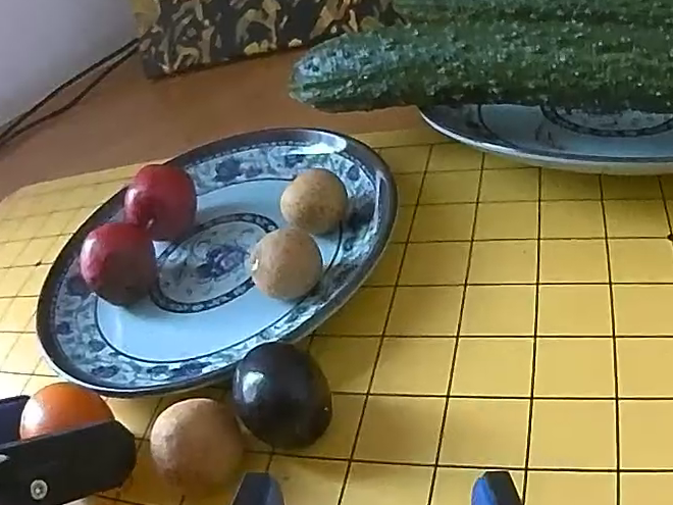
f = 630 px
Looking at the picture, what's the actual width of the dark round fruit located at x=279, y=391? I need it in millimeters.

26

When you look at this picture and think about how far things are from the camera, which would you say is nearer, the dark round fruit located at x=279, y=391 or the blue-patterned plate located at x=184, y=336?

dark round fruit

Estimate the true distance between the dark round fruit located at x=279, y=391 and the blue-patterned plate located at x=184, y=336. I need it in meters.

0.070

